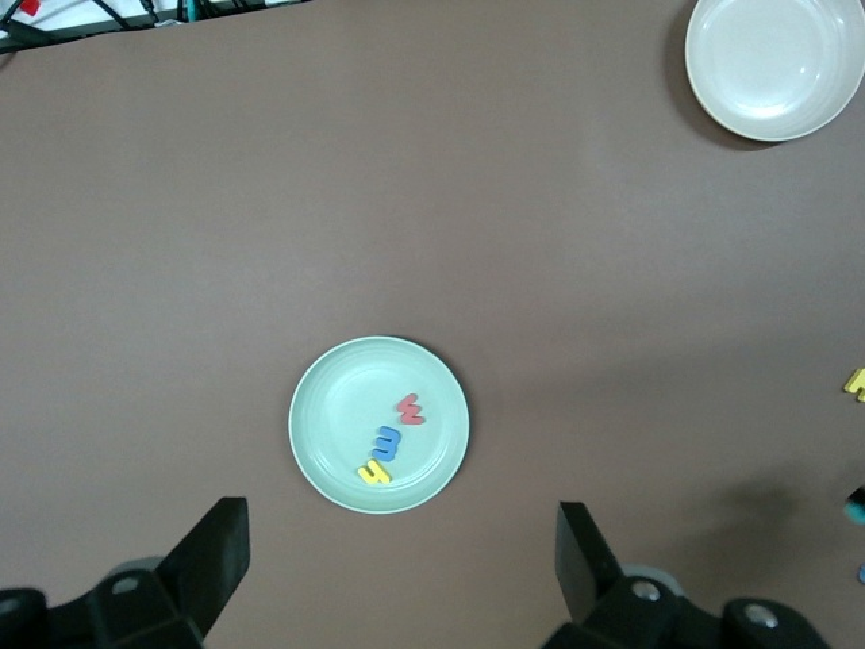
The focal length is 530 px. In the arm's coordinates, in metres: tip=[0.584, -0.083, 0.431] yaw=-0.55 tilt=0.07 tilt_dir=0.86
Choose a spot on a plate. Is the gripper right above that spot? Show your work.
Plate: at (346, 413)
Going straight down, the gripper lands at: (424, 377)
Error right in the image ≈ -0.089 m
Error up in the image ≈ -0.040 m
Image right, in the arm's axes = (cos(yaw), sin(yaw)) = (cos(-0.55), sin(-0.55)) = (0.853, -0.523)
Image up, in the arm's axes = (-sin(yaw), cos(yaw)) = (0.523, 0.853)
Move = error right × image right + error up × image up = -0.089 × (0.853, -0.523) + (-0.040) × (0.523, 0.853) = (-0.097, 0.012) m
Goal = tip + move = (0.584, -0.083) + (-0.097, 0.012) = (0.487, -0.071) m
Length of the move = √((-0.097)² + 0.012²) = 0.098 m
Lined up (within 0.02 m)? 0.098 ≥ 0.02, so no
